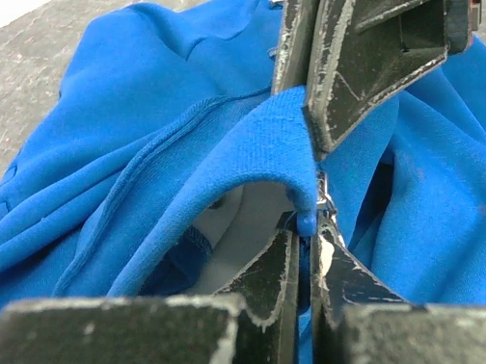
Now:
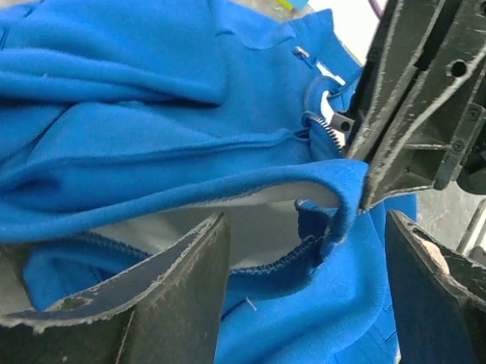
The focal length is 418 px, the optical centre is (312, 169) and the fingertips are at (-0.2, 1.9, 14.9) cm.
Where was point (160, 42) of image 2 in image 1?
[134, 105]
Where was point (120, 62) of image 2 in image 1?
[108, 151]
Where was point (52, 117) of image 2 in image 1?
[77, 245]
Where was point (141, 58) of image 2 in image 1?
[126, 132]
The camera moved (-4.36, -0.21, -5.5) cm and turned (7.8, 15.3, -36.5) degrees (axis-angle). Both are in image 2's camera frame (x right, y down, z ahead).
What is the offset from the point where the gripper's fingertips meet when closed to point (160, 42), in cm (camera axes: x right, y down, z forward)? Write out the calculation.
In image 1: (134, 105)
Lens distortion: small
Corrected for the turn = (134, 105) rotated by (-7.8, -15.3, 36.5) degrees = (67, 14)
Parallax in x = 67 - 160 = -93 px
Pixels from centre = 67 - 312 = -245 px
Depth = (focal length * move right - pixels from centre * move ahead) / parallax = (418 * (-4.36) - (-245) * (-5.5)) / (-93) = (-1822.48 - 1347.5) / (-93) = -3169.98 / (-93) = 34.1 cm
Right of the camera = (x - centre x) * depth / focal length = (160 - 312) * 34.1 / 418 = -12.4 cm
Down from the camera = (y - centre y) * depth / focal length = (42 - 169) * 34.1 / 418 = -10.4 cm
From the fingertips = (right, down, depth) - fingertips = (-12.4, -10.4, 34.1) - (-0.2, 1.9, 14.9) = (-12.2, -12.3, 19.2) cm
Would closing now pinch that exact spot? no
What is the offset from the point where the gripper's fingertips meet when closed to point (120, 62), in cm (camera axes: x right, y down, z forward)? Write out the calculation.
In image 1: (108, 151)
Lens distortion: small
Corrected for the turn = (108, 151) rotated by (-7.8, -15.3, 36.5) degrees = (4, 31)
Parallax in x = 4 - 120 = -116 px
Pixels from centre = 4 - 312 = -308 px
Depth = (focal length * move right - pixels from centre * move ahead) / parallax = (418 * (-4.36) - (-308) * (-5.5)) / (-116) = (-1822.48 - 1694) / (-116) = -3516.48 / (-116) = 30.3 cm
Right of the camera ~ -14.0 cm
Down from the camera ~ -7.9 cm
From the fingertips = (right, down, depth) - fingertips = (-14.0, -7.9, 30.3) - (-0.2, 1.9, 14.9) = (-13.8, -9.8, 15.4) cm
Would closing now pinch that exact spot? no
